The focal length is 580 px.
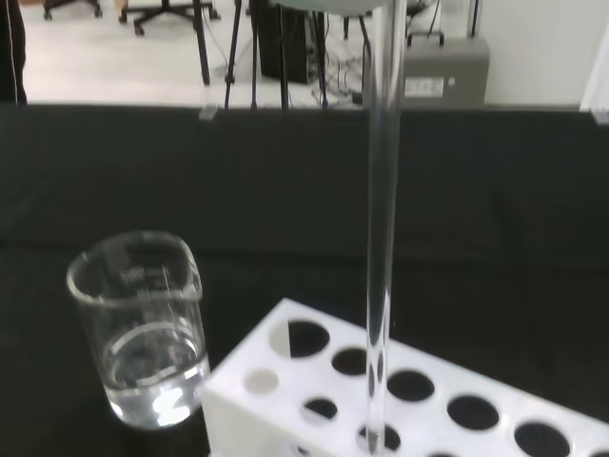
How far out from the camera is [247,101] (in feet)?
9.278

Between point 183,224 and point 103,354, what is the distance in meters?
0.227

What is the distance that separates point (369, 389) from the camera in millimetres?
232

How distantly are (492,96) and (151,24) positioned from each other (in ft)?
8.737

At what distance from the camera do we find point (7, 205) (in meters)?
0.587

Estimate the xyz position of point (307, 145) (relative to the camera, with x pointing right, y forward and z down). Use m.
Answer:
(0.000, 0.683, -0.099)

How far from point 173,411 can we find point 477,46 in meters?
2.081

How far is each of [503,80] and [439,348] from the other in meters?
2.212

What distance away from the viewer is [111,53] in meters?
3.560

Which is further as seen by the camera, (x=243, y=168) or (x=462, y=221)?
(x=243, y=168)

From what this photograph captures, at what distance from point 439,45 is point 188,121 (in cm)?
166.6

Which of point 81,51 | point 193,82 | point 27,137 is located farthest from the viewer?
point 81,51

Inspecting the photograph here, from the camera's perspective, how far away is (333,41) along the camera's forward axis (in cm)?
355.4

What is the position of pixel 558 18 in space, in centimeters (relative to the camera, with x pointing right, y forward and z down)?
(95.0, 222.6, -80.1)

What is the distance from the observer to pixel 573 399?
362mm

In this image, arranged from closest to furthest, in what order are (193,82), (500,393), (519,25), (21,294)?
(500,393) < (21,294) < (519,25) < (193,82)

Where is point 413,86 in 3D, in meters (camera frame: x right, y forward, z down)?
(0.389, 2.142, -0.527)

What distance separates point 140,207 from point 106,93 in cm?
265.5

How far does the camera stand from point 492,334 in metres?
0.411

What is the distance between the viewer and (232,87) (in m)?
3.000

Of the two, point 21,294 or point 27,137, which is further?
point 27,137

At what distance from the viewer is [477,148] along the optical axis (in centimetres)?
66.1
